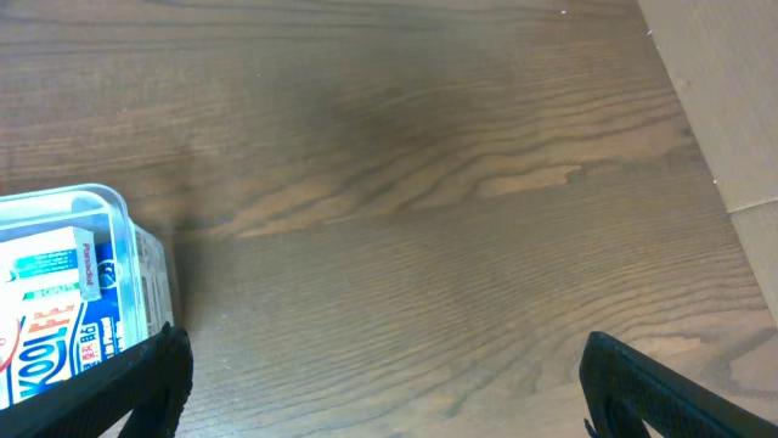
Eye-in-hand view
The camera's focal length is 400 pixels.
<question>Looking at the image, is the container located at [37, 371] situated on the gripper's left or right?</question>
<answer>Should be left.</answer>
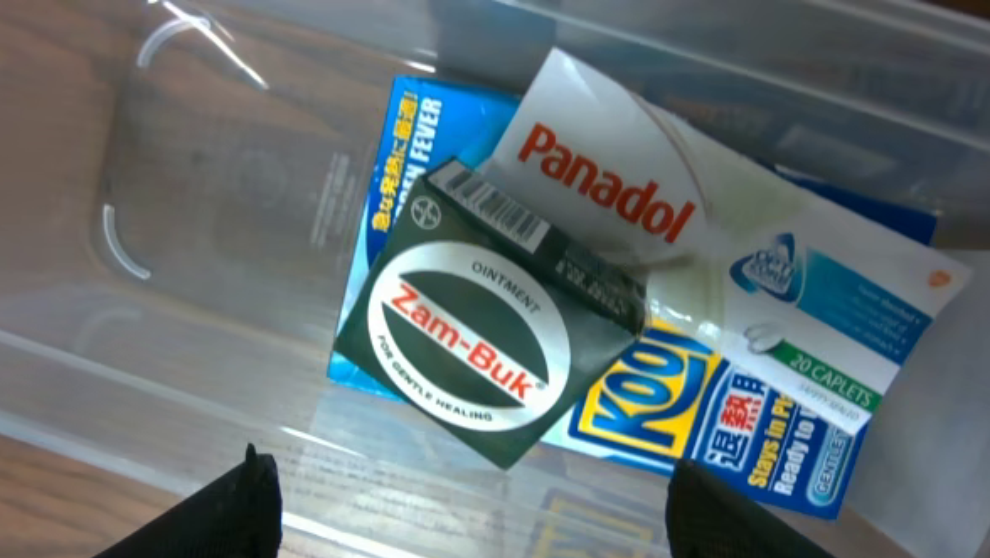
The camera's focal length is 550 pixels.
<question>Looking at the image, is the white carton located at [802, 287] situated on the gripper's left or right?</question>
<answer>Should be right.</answer>
